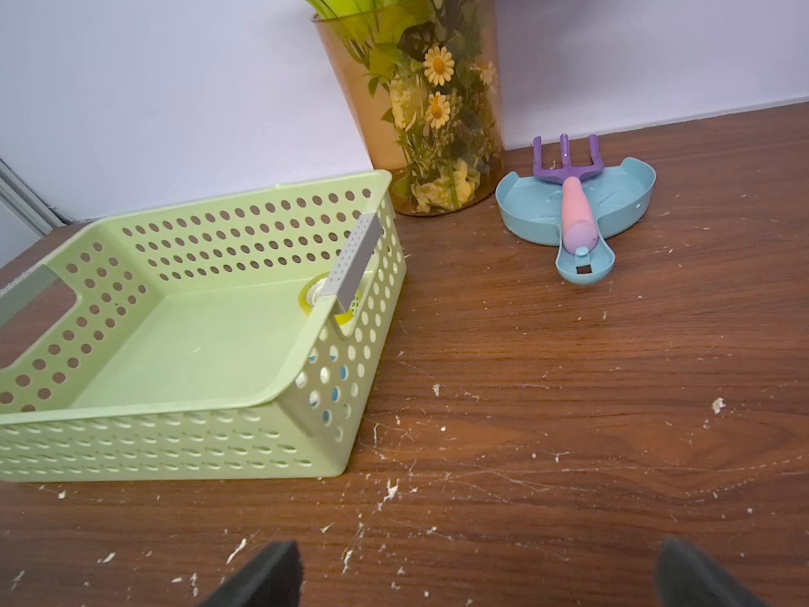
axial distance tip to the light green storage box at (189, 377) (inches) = 8.6
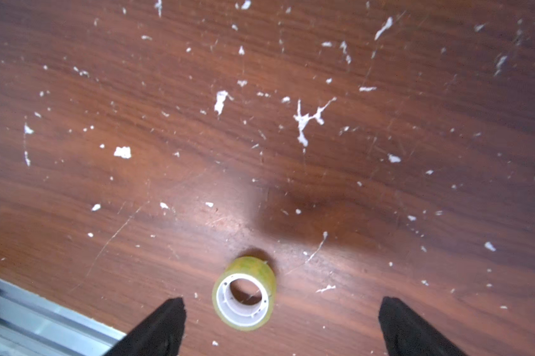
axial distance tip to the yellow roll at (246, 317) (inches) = 1.4
